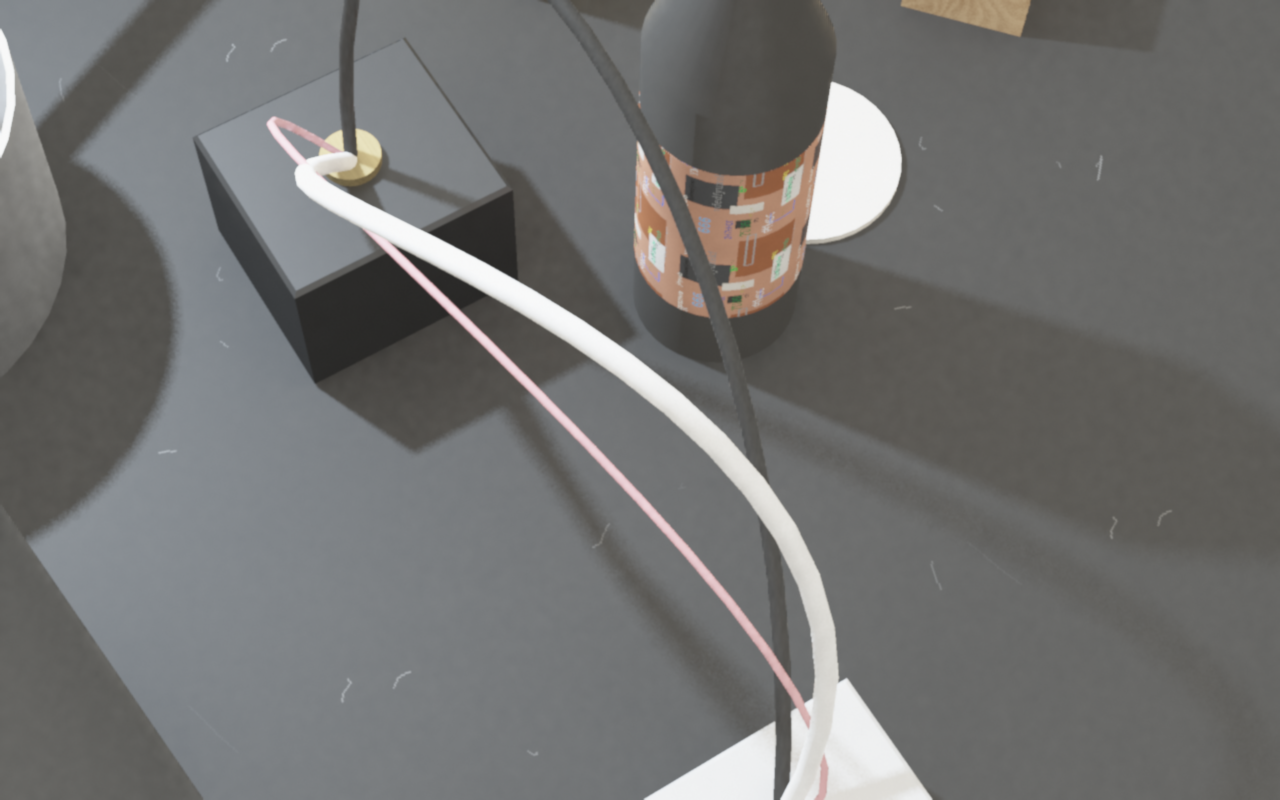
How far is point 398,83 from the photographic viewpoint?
3.130ft

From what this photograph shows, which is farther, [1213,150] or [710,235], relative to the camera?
[1213,150]

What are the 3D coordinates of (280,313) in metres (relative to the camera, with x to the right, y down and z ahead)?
(-0.160, -0.038, 0.959)

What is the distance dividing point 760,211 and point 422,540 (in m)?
0.208

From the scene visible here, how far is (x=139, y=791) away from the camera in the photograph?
1.095ft

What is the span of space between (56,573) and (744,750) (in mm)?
311

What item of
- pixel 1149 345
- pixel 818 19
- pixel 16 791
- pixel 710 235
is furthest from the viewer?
pixel 1149 345

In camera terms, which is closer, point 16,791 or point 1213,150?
point 16,791

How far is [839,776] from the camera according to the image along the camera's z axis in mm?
830

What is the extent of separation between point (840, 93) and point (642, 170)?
0.193m

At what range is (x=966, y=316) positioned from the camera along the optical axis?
39.15 inches

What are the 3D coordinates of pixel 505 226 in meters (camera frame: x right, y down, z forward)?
(-0.059, -0.077, 0.952)

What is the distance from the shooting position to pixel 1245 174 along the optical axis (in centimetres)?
103.5

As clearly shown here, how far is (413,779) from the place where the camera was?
2.902 feet

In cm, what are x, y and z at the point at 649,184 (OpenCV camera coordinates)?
(0.4, -8.9, 88.7)

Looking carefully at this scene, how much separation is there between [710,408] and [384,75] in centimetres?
20.7

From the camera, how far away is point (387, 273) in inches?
36.54

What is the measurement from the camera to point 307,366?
3.159 ft

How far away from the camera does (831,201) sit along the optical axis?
40.08 inches

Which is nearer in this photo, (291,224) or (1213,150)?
(291,224)

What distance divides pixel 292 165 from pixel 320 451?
0.415ft

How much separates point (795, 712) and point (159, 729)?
0.869 feet

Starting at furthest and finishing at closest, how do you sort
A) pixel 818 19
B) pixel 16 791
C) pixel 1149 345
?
pixel 1149 345 → pixel 818 19 → pixel 16 791
